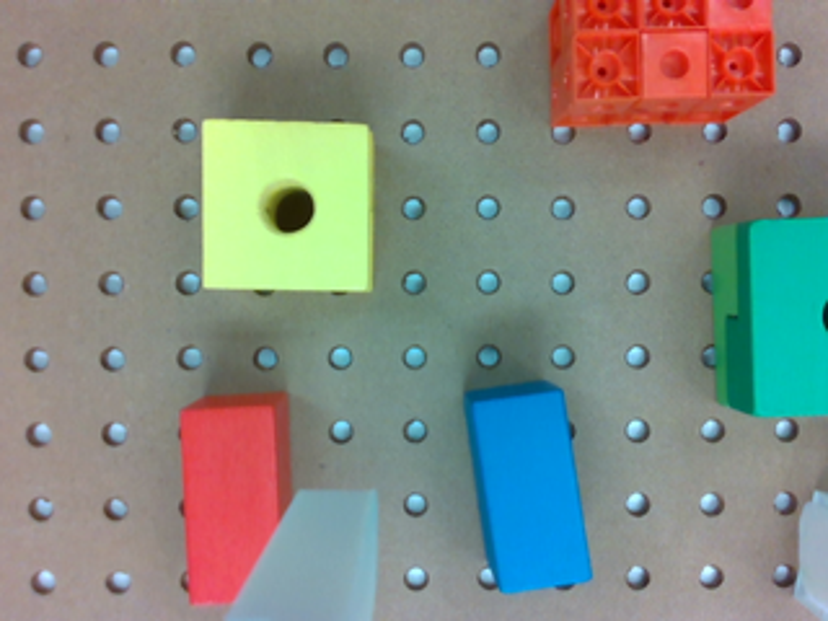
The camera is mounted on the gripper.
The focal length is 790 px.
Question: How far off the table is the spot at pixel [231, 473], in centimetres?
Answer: 3.0

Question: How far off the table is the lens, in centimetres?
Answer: 26.9

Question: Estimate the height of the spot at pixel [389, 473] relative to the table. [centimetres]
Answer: 0.0

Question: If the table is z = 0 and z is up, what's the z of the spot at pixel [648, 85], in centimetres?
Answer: 3.9

